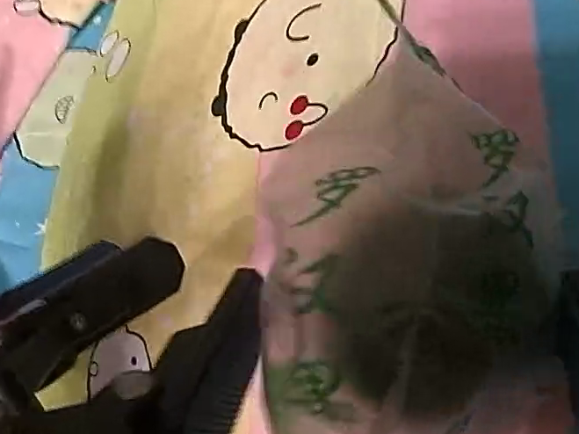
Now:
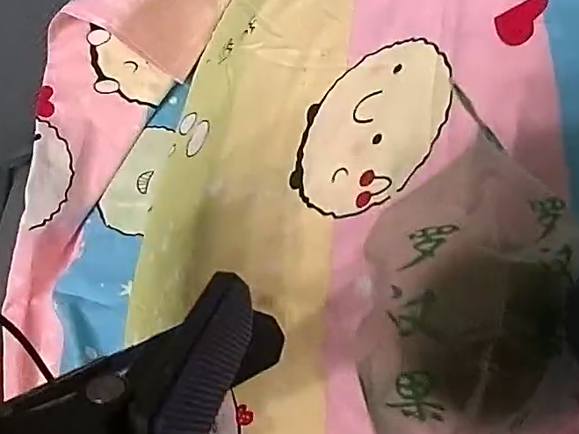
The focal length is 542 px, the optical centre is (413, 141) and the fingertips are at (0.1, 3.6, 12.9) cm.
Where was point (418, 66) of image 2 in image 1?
out of view
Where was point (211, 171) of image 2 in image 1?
[126, 96]
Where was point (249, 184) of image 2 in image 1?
[166, 111]
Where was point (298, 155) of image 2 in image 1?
[222, 77]
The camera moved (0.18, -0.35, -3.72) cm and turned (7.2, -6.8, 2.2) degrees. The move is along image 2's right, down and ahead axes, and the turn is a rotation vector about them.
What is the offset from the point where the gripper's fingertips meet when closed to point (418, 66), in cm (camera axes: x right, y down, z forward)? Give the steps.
Same point in image 1: out of view, so can't triangulate
Depth by eye: about 26.4 cm
Right of the camera = (x - centre x) * depth / focal length = (418 - 413) * 26.4 / 542 = 0.2 cm
Down from the camera = (y - centre y) * depth / focal length = (66 - 141) * 26.4 / 542 = -3.7 cm
Offset = (right, down, depth) - fingertips = (0.2, -3.7, 26.4) - (0.1, 3.6, 12.9) = (0.1, -7.3, 13.5) cm
Is that point where the fingertips would close? no
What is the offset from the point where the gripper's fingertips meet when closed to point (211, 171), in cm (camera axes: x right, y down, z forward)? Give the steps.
Same point in image 1: (126, 96)
Lens distortion: too large to triangulate
Depth by eye: about 35.7 cm
Right of the camera: about -14.0 cm
Down from the camera: about 2.1 cm
Offset = (right, down, depth) - fingertips = (-14.0, 2.1, 35.7) - (0.1, 3.6, 12.9) = (-14.1, -1.5, 22.8) cm
Is that point where the fingertips would close? no
